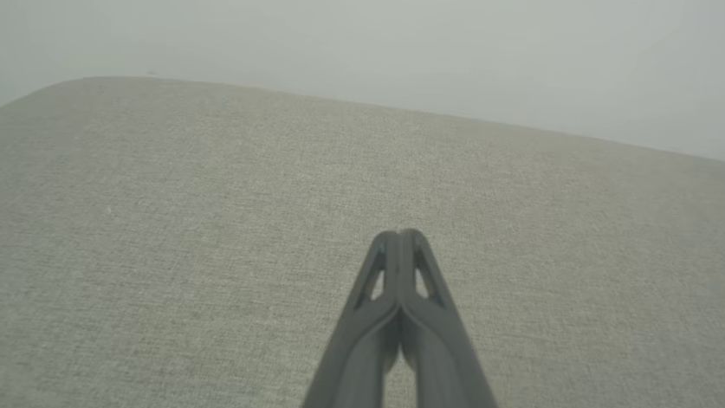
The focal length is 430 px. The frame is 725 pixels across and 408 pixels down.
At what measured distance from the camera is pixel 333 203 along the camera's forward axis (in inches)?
12.15

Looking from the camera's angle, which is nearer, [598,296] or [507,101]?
[598,296]

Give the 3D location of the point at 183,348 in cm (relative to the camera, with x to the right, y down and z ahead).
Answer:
(-8.5, 6.9, 21.1)

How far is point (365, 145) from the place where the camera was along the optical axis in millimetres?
389

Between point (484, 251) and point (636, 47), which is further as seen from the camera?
point (636, 47)

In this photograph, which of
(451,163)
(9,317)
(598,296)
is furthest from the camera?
(451,163)

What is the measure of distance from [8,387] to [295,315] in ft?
0.409

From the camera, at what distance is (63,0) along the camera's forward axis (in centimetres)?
64.9

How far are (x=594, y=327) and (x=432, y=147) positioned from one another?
0.218 meters

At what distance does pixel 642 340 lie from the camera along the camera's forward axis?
8.92 inches

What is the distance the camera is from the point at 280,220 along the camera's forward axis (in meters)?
0.290

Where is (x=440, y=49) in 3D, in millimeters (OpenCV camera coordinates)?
(112, -224, 611)

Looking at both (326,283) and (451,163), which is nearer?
(326,283)

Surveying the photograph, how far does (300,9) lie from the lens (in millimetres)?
610

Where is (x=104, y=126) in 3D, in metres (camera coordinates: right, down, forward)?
(-0.218, -0.066, 0.388)

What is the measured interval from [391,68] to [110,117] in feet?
1.228

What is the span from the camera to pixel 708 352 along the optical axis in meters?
0.222

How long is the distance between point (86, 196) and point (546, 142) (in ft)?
1.314

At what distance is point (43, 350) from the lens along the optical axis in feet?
0.683

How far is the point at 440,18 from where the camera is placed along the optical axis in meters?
0.588

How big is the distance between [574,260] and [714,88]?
1.765 feet

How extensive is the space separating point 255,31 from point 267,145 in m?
0.338

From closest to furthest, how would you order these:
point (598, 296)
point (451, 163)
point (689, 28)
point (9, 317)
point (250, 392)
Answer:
1. point (250, 392)
2. point (9, 317)
3. point (598, 296)
4. point (451, 163)
5. point (689, 28)
